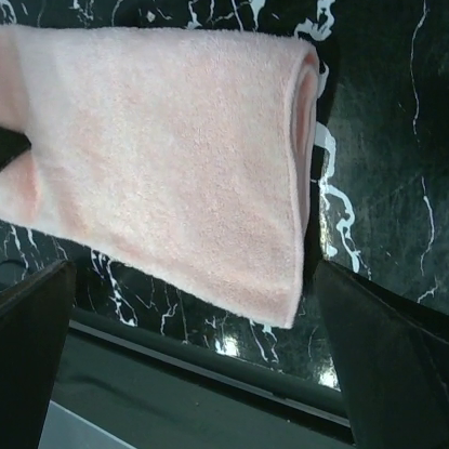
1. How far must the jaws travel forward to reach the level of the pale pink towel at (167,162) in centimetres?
13.4
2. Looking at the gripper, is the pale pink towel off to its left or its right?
left
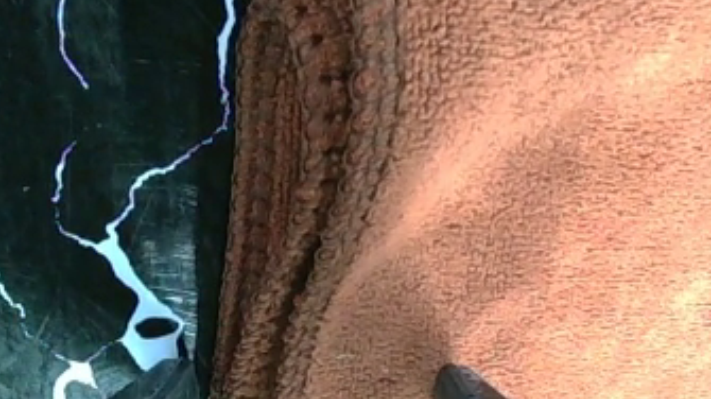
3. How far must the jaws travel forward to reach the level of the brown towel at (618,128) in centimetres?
2.2
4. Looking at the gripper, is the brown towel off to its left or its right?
right
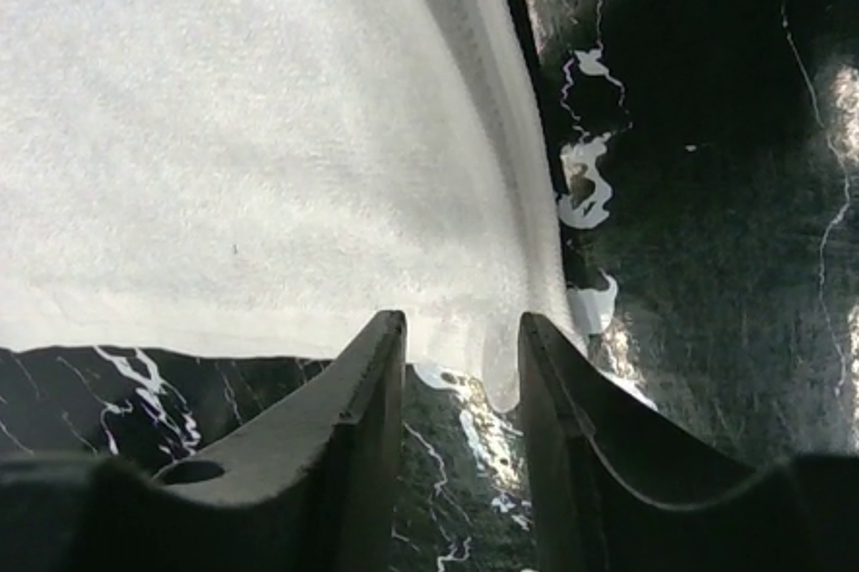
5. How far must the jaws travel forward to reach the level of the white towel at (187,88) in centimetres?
5.2
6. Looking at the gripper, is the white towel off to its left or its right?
left
